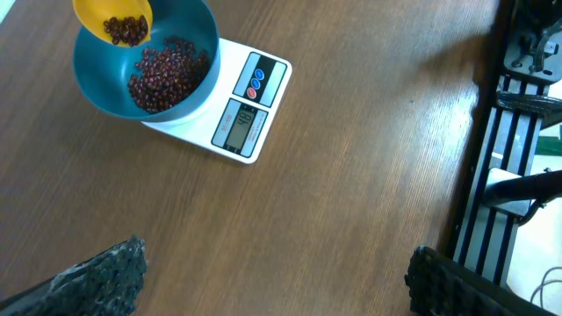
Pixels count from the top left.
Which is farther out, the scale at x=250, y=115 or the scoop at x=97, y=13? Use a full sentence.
Of the two, the scale at x=250, y=115 and the scoop at x=97, y=13, the farther is the scale.
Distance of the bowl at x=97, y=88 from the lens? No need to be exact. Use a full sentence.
Along the camera's viewing axis, the bowl at x=97, y=88 is 33cm out.
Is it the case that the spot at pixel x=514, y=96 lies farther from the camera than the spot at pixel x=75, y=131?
No
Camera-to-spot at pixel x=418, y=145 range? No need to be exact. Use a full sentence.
Looking through the camera, the spot at pixel x=418, y=145 is about 37cm away.
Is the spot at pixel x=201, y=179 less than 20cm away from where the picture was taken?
No
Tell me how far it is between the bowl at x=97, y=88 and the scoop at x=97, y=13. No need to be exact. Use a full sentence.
The real-world distance between the bowl at x=97, y=88 and the scoop at x=97, y=13 is approximately 9cm.
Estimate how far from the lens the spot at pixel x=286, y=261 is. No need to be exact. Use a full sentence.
The depth of the spot at pixel x=286, y=261 is 35cm.
